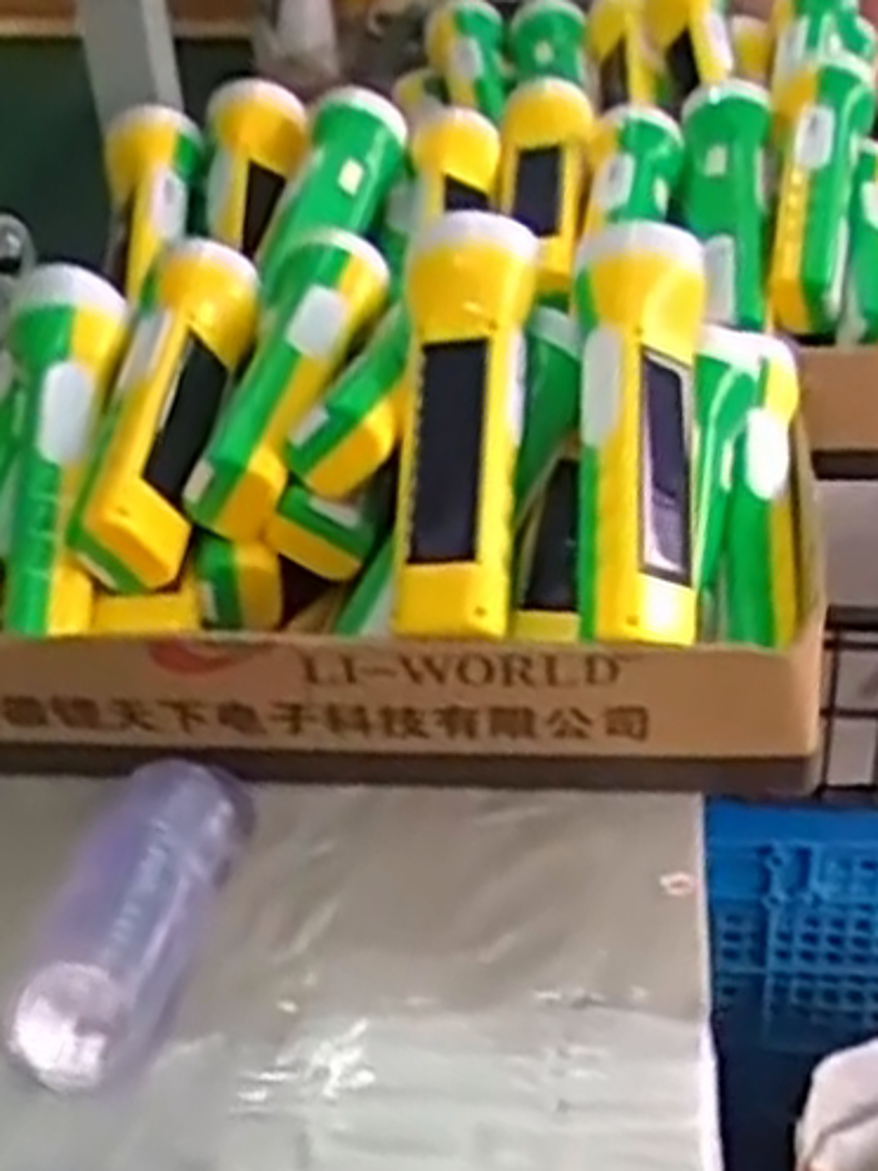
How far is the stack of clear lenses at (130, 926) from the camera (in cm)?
54.8
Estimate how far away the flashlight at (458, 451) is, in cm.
59.9
